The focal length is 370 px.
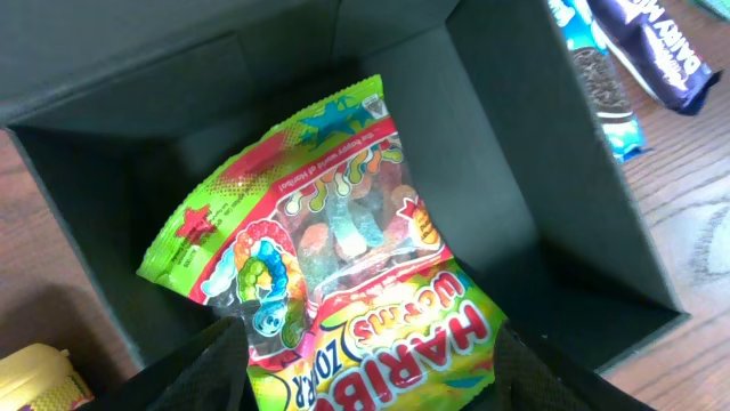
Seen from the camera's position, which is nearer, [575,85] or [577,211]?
[575,85]

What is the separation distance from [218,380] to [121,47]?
0.352ft

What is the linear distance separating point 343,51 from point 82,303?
0.183 metres

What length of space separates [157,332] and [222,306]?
0.035m

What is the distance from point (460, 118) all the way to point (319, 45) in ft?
0.316

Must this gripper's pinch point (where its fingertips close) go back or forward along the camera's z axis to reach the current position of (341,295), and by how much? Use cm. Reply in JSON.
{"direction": "forward", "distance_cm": 9.0}

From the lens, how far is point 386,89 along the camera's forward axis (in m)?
0.212

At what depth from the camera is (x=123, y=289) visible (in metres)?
0.128

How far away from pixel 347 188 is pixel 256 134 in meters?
0.062

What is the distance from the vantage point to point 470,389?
17.6 cm

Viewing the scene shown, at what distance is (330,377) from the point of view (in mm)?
182

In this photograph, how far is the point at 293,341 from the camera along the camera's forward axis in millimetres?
177

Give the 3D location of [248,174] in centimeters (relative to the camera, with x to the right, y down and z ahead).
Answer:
(-5.7, -1.5, 17.5)

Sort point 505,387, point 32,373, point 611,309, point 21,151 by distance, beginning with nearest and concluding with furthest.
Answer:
point 505,387, point 21,151, point 32,373, point 611,309

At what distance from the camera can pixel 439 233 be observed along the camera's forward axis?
0.715 feet

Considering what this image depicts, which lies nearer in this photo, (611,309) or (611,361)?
(611,361)

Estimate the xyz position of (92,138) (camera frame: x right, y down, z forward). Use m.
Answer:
(-0.108, -0.027, 0.144)

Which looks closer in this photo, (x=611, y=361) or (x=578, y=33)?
(x=611, y=361)

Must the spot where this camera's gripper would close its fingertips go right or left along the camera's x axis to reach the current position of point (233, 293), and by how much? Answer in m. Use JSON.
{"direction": "left", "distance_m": 0.060}

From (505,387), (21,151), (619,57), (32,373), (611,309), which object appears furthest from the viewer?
(619,57)

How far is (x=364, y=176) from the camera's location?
0.182 m

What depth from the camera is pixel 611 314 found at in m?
0.178

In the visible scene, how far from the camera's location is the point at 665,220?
25.0cm

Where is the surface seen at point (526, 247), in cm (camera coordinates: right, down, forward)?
(9.7, 2.5, 22.7)

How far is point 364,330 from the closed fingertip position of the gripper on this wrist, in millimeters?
99

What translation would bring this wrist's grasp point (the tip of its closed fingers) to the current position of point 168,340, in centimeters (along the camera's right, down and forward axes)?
(-7.5, 1.7, 4.5)

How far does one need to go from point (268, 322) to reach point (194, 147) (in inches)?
3.86
